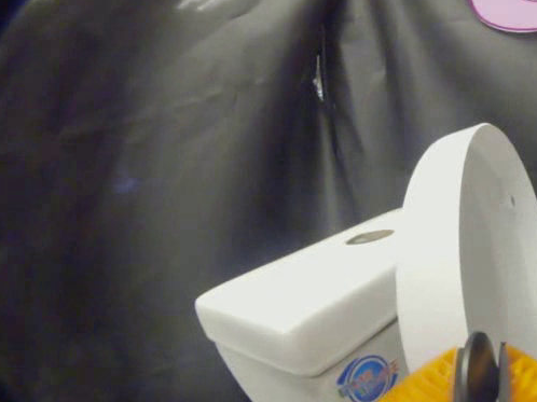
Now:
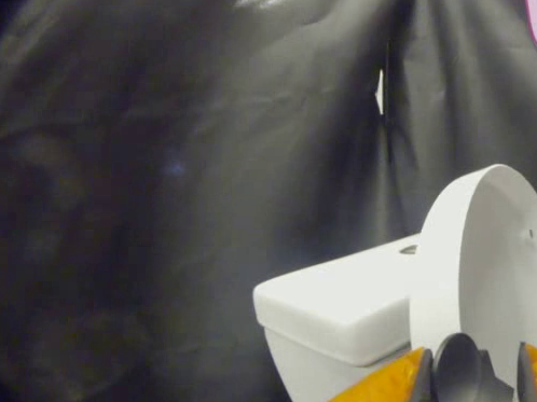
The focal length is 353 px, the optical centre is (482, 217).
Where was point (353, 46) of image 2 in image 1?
[284, 35]
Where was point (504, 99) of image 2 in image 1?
[447, 73]
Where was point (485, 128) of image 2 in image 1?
[431, 105]
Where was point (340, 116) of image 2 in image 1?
[276, 108]
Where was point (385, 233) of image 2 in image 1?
[336, 223]
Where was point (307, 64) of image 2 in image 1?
[244, 57]
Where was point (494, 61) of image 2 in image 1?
[434, 36]
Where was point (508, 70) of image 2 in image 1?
[449, 44]
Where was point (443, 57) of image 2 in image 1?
[382, 36]
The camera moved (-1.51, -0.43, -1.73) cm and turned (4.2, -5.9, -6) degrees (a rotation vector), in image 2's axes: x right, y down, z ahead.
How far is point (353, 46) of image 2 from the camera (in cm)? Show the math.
Match in image 1: (284, 35)
Lens distortion: too large to triangulate
Depth ≈ 60.3 cm
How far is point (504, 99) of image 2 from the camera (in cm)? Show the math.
Match in image 1: (447, 73)
Lens distortion: too large to triangulate
Depth ≈ 77.4 cm
